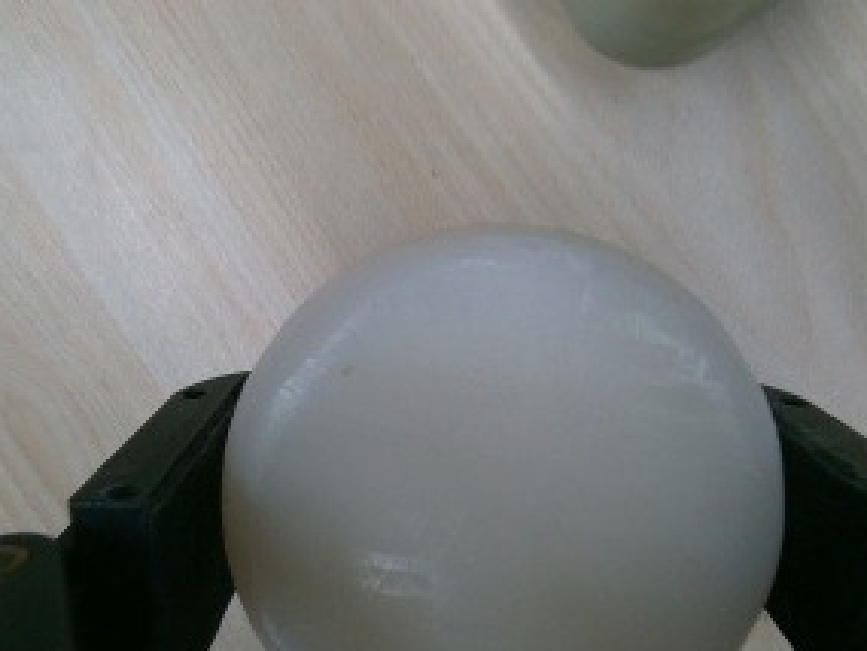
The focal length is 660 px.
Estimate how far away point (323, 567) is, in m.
0.075
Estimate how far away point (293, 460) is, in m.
0.074
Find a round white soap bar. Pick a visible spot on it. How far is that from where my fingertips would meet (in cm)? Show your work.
Where the fingertips would meet: at (468, 403), depth ≈ 11.2 cm
Round white soap bar: at (503, 491), depth ≈ 7.1 cm
Ahead = object depth - fingertip depth = 7.1 - 11.2 = -4.1 cm
Right of the fingertips ≈ 0.1 cm
Down from the fingertips ≈ 0.7 cm
Distance = √(ahead² + right² + down²) = √((-4.1)² + 0.1² + 0.7²) = 4.2 cm
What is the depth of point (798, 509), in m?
0.078
